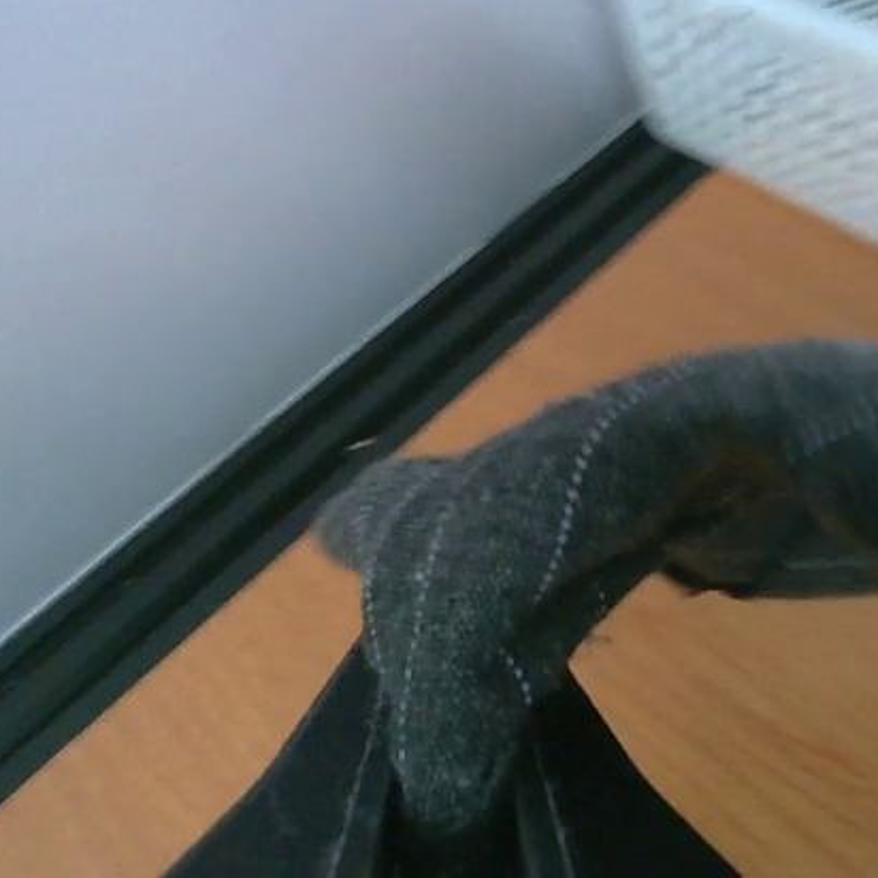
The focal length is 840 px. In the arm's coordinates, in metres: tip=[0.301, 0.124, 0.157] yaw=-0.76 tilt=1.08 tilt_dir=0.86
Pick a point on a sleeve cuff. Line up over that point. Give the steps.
Sleeve cuff: pixel (446, 689)
Where the gripper would land: (502, 849)
Offset right in the image ≈ 0.003 m
Offset up in the image ≈ -0.010 m (measured parallel to the ground, though from here the point appears above the landing spot)
Image right, in the arm's axes = (cos(yaw), sin(yaw)) = (cos(-0.76), sin(-0.76)) = (0.725, -0.689)
Image up, in the arm's axes = (-sin(yaw), cos(yaw)) = (0.689, 0.725)
Move = offset right × image right + offset up × image up = 0.003 × (0.725, -0.689) + (-0.010) × (0.689, 0.725) = (-0.005, -0.009) m
New position = tip + move = (0.301, 0.124) + (-0.005, -0.009) = (0.296, 0.115) m
Length of the move = √((-0.005)² + (-0.009)²) = 0.010 m
Lined up to begin with (within 0.02 m)? 0.010 < 0.02, so yes
